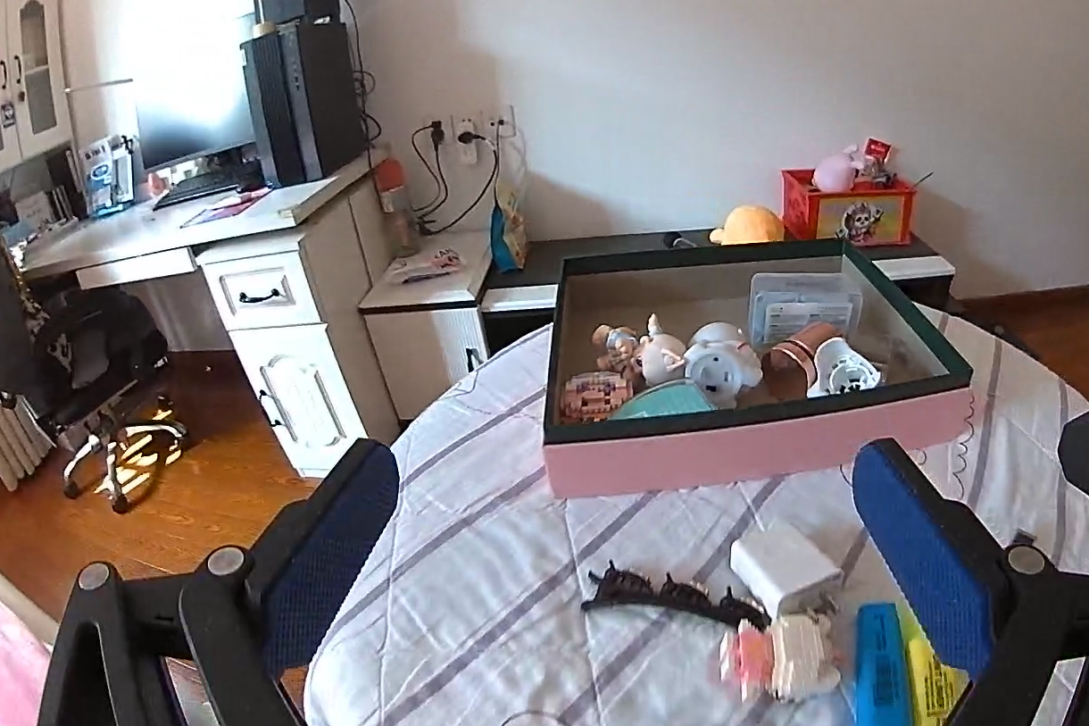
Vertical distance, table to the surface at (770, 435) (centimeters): 3
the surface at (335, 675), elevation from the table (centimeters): 0
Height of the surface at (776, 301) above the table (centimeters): 5
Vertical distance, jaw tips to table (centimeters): 17
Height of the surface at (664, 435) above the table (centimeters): 4
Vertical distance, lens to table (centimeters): 26
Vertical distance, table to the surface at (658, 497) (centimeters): 0
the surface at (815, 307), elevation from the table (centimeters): 5
